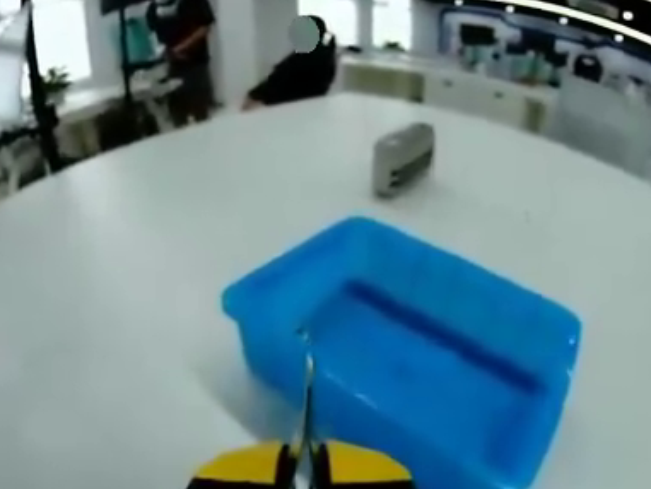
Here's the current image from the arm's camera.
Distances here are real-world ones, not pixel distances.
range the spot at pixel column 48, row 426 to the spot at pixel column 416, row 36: 663.7 centimetres
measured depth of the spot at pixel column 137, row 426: 16.1 centimetres
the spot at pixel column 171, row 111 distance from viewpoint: 204.1 centimetres
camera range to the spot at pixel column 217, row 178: 45.5 centimetres
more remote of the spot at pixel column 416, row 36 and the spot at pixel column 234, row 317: The spot at pixel column 416, row 36
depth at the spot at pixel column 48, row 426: 14.7 centimetres
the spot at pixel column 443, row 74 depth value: 233.2 centimetres
